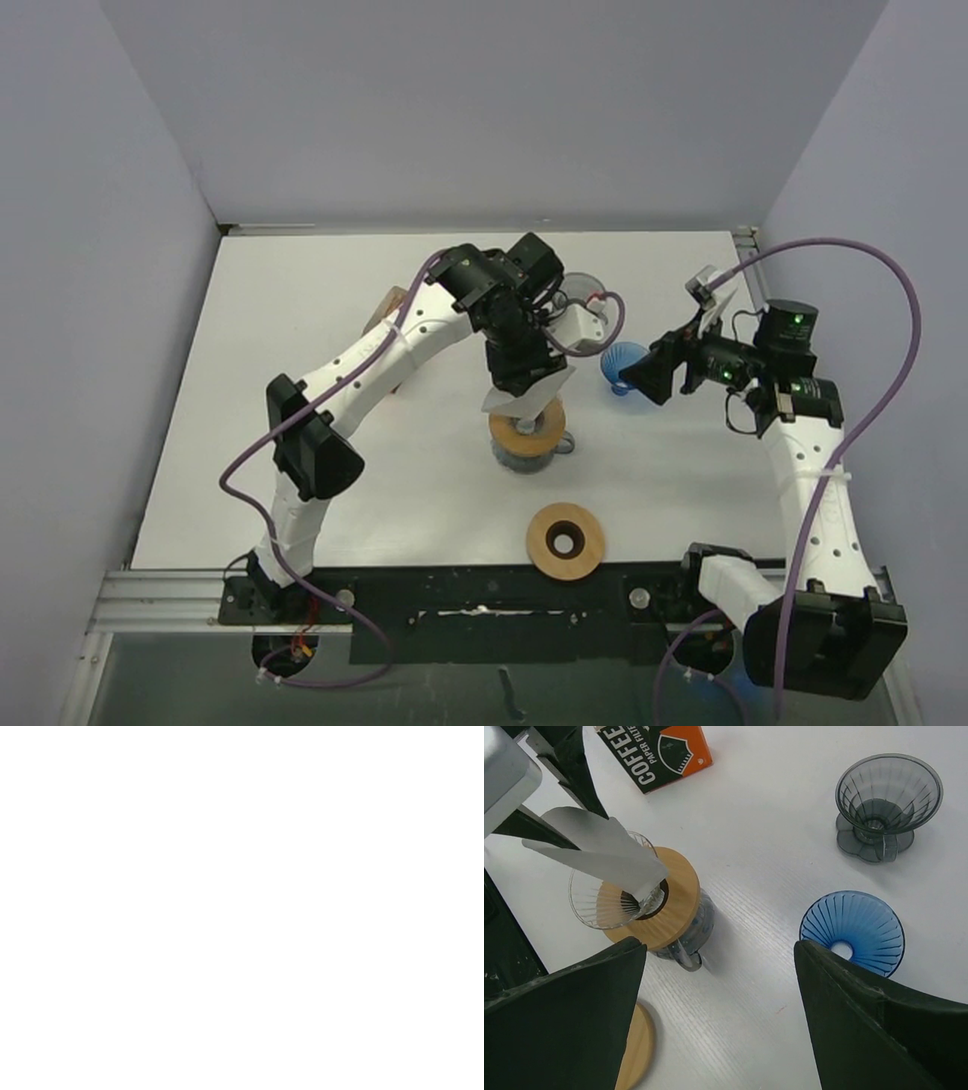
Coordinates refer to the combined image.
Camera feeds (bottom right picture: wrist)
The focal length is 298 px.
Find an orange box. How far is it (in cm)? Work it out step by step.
Position in the image: (654, 749)
Edge pixels: (617, 759), (712, 759)
Span in the image = 712 - 617 = 95 px
Real span: about 14.9 cm
Depth = focal length * real span / span in the image = 298 * 14.9 / 95 = 46.7 cm
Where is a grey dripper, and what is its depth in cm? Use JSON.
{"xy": [887, 801], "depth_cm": 36.6}
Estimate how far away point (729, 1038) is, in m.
0.352
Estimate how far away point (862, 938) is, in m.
0.324
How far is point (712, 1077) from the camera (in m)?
0.343
